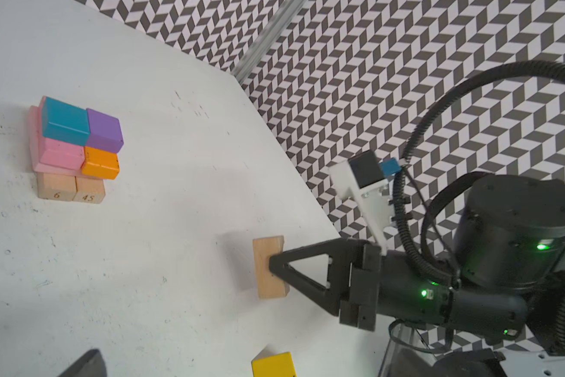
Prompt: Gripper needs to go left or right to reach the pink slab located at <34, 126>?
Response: left

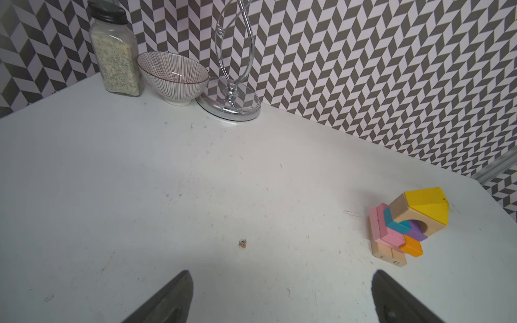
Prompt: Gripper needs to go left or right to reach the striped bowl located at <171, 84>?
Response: left

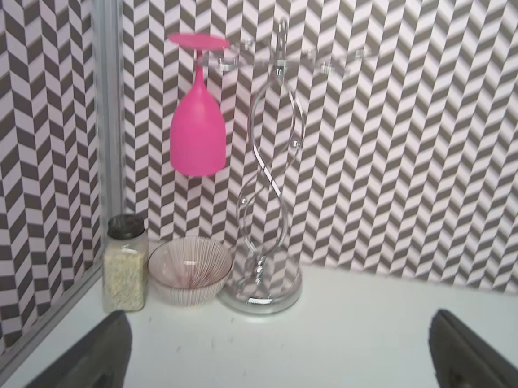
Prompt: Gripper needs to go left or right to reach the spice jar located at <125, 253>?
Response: left

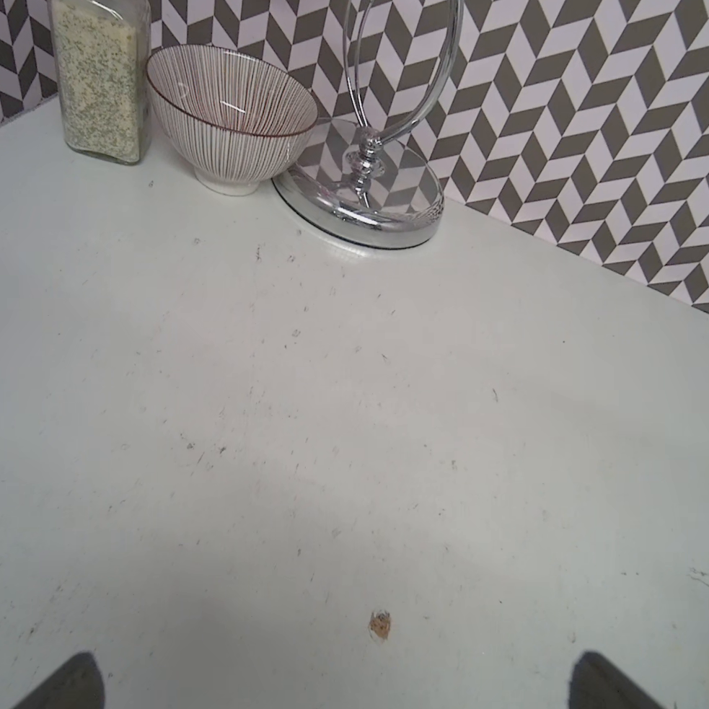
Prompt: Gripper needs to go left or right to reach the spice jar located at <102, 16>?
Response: left

